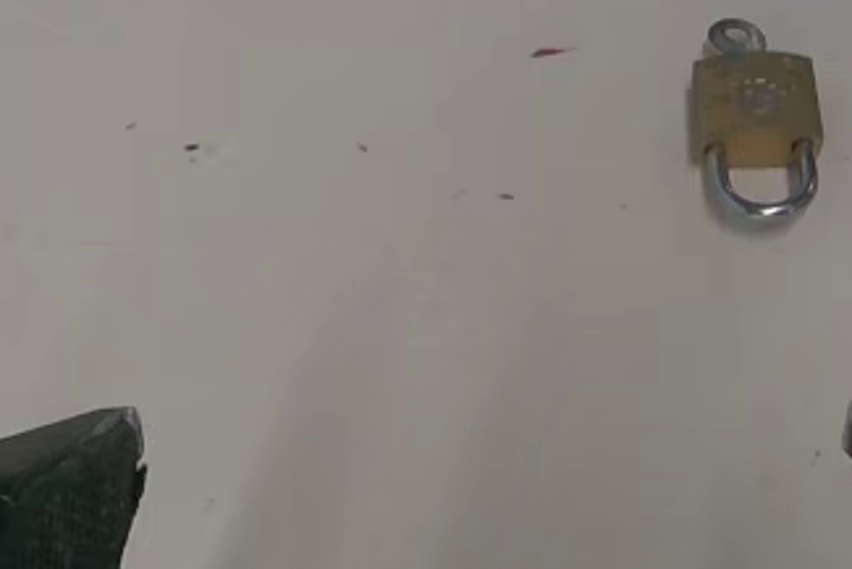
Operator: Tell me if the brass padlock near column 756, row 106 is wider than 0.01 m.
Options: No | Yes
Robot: Yes
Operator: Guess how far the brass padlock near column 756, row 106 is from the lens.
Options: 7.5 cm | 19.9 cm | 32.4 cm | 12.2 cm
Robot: 19.9 cm
